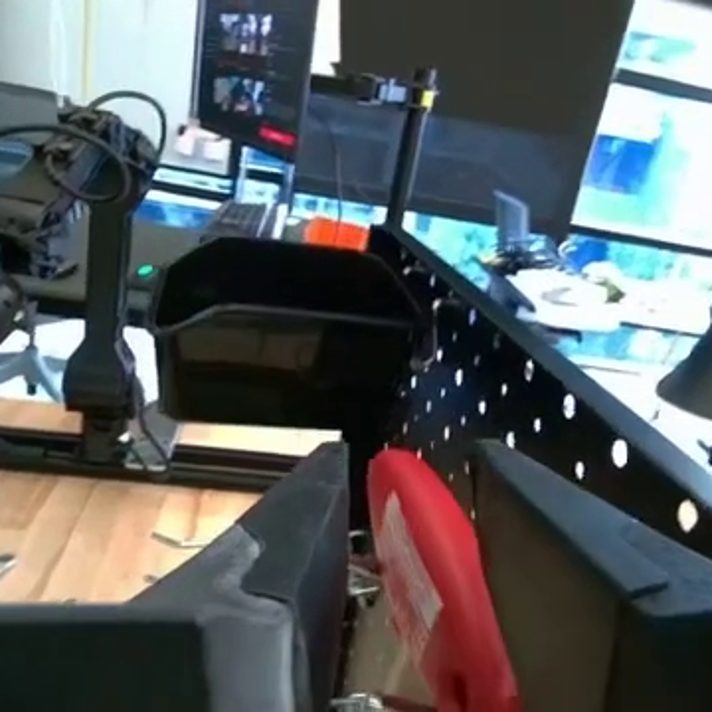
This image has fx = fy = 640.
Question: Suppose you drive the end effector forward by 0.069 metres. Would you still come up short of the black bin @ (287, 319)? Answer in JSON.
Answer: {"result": true}

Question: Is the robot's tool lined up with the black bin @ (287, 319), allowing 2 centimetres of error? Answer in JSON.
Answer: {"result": false}

